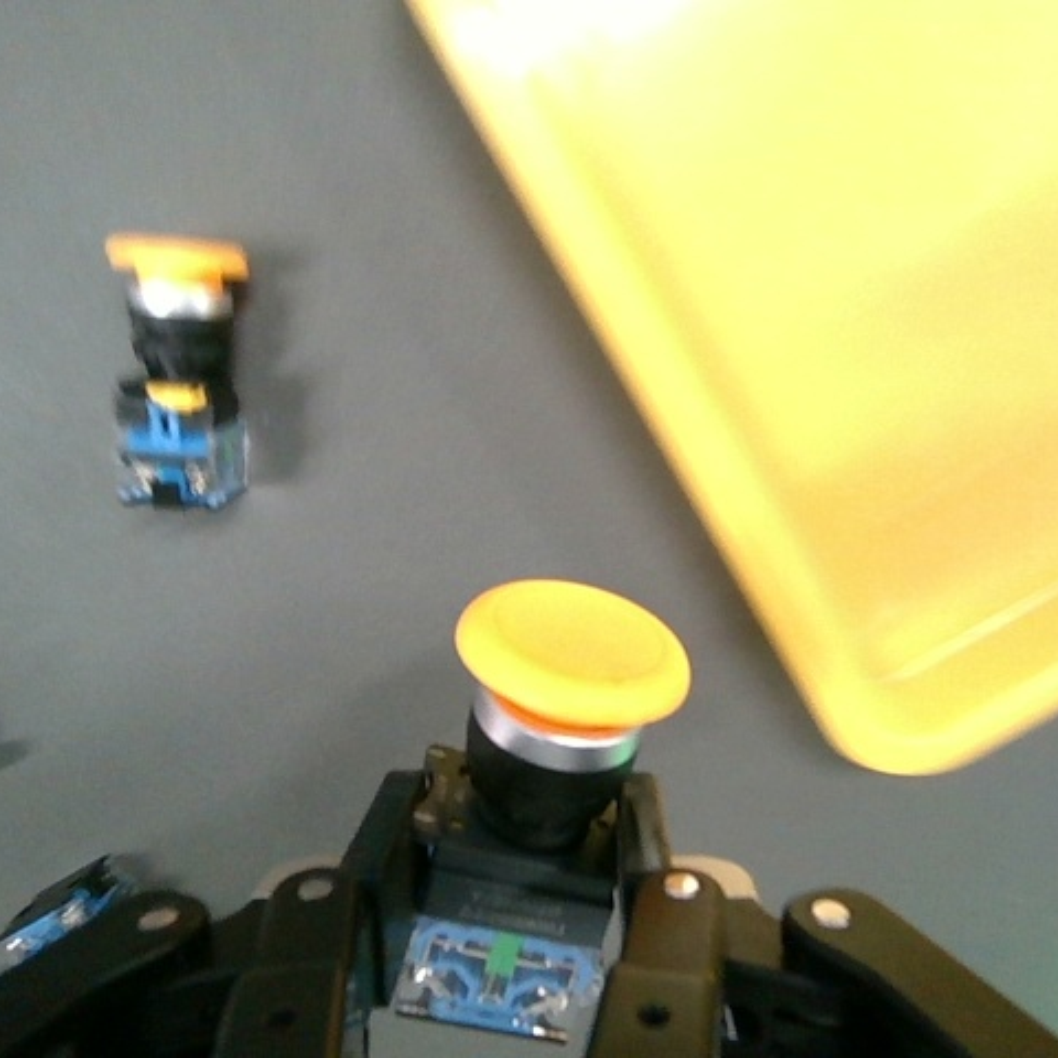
Q1. Would you mind estimating how wide the yellow-capped button @ [578, 655] is?
A. 7.3 centimeters
B. 3.9 centimeters
A1. B

Q2. what depth is the yellow-capped button @ [578, 655] at
A. 13.9 centimeters
B. 25.8 centimeters
A2. A

